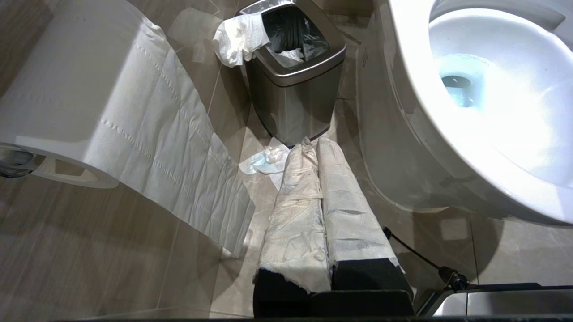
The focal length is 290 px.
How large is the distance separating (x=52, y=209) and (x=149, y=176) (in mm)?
107

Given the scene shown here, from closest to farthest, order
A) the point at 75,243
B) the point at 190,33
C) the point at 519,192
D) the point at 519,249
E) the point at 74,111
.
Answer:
the point at 74,111, the point at 75,243, the point at 519,192, the point at 190,33, the point at 519,249

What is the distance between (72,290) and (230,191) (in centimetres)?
19.6

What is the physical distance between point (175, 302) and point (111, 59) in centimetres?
44.8

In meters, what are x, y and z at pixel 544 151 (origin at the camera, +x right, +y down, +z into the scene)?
(0.414, -0.022, 0.479)

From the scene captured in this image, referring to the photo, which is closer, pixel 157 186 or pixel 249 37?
pixel 157 186

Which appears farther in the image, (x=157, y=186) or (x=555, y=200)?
(x=555, y=200)

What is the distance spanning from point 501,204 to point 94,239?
45.1 centimetres

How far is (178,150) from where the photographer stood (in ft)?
0.772

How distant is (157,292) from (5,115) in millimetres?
359

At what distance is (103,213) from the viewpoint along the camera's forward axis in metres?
0.294

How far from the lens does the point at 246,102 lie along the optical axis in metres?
0.835

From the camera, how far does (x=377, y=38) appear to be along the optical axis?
1.695 ft

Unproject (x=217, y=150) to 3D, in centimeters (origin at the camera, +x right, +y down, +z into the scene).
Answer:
(-8.0, -1.6, 32.4)

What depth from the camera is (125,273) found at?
0.343 meters

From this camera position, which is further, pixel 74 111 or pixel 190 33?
pixel 190 33

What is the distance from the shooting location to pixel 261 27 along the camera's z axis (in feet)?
1.871

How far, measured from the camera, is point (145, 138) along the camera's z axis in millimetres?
189

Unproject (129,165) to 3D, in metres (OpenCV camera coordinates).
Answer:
(-0.099, 0.000, 0.178)

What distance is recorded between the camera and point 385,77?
1.556ft

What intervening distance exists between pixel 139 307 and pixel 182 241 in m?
0.124

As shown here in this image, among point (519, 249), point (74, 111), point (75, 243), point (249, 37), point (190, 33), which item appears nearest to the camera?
point (74, 111)

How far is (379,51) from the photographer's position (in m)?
0.506
